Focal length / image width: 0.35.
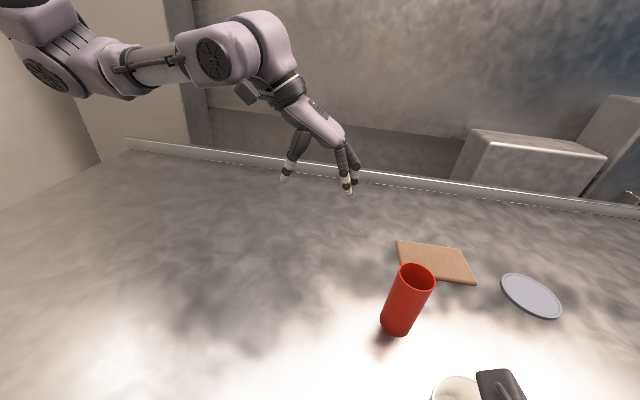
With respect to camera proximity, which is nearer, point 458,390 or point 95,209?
point 458,390

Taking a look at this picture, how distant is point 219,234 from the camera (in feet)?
2.086

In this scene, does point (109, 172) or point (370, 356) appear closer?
point (370, 356)

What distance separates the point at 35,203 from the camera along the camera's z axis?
0.665 meters

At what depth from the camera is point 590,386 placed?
41.8cm

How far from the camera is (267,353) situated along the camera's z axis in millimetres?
411

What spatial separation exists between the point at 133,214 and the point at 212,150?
382 mm

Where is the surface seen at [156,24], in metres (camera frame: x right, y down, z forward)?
(-0.755, -0.811, 1.114)

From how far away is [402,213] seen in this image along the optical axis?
803mm

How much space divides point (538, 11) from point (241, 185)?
5.261 feet

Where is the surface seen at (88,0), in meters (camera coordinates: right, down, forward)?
(-1.048, -0.903, 1.092)

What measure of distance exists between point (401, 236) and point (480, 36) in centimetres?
122.5

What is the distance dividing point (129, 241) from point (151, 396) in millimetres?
371

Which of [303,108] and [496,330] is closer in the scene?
[303,108]

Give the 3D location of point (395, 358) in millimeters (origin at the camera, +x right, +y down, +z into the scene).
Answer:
(133, 279, 424)

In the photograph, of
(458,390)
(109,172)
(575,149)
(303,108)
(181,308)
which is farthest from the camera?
(575,149)

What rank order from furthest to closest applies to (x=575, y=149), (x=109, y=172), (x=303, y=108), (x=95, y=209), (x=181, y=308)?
1. (x=575, y=149)
2. (x=109, y=172)
3. (x=95, y=209)
4. (x=181, y=308)
5. (x=303, y=108)

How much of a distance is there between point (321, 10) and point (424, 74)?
64.7cm

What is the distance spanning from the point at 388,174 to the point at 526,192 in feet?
1.718

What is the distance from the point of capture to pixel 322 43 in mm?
1320

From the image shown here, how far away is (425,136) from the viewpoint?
62.88 inches

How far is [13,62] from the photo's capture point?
4.302ft

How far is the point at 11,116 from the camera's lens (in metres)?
1.334
